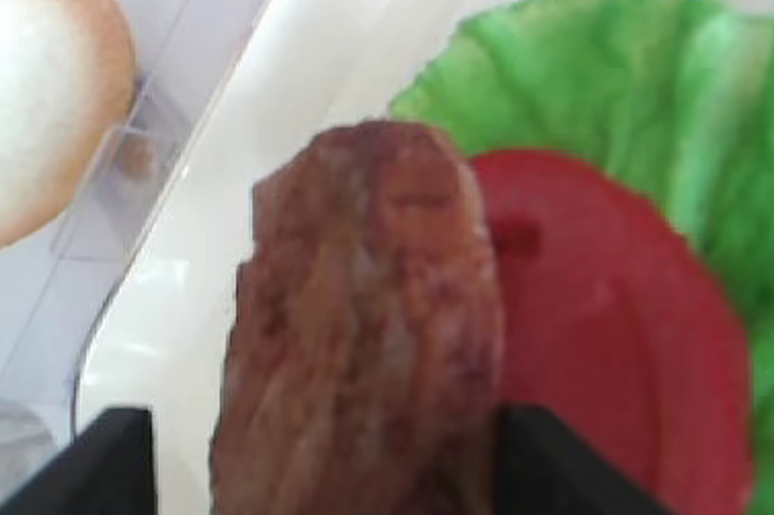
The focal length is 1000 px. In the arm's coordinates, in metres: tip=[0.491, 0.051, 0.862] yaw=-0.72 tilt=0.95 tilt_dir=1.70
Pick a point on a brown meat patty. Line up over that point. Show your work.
Brown meat patty: pixel (354, 436)
Going straight down, the gripper lands at: (322, 471)
Gap right in the picture ≈ 0.005 m
Gap up in the picture ≈ 0.004 m
Picture right, in the arm's axes = (cos(yaw), sin(yaw)) = (cos(-0.72), sin(-0.72)) = (0.752, -0.659)
Picture up, in the arm's axes = (-sin(yaw), cos(yaw)) = (0.659, 0.752)
Move = gap right × picture right + gap up × picture up = 0.005 × (0.752, -0.659) + 0.004 × (0.659, 0.752) = (0.006, 0.000) m
Target = tip + move = (0.491, 0.051) + (0.006, 0.000) = (0.497, 0.051) m
Distance to move = √(0.006² + 0.000²) = 0.006 m
Lined up before the move (within 0.02 m)? 0.006 < 0.02, so yes
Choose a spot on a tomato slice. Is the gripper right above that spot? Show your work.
Tomato slice: pixel (629, 343)
Going straight down, the gripper lands at: (322, 471)
Gap right in the picture ≈ 0.020 m
Gap up in the picture ≈ 0.017 m
Picture right, in the arm's axes = (cos(yaw), sin(yaw)) = (cos(-0.72), sin(-0.72)) = (0.752, -0.659)
Picture up, in the arm's axes = (-sin(yaw), cos(yaw)) = (0.659, 0.752)
Move = gap right × picture right + gap up × picture up = 0.020 × (0.752, -0.659) + 0.017 × (0.659, 0.752) = (0.026, 0.000) m
Target = tip + move = (0.491, 0.051) + (0.026, 0.000) = (0.517, 0.051) m
Distance to move = √(0.026² + 0.000²) = 0.026 m
Lined up (within 0.02 m)? 0.026 ≥ 0.02, so no
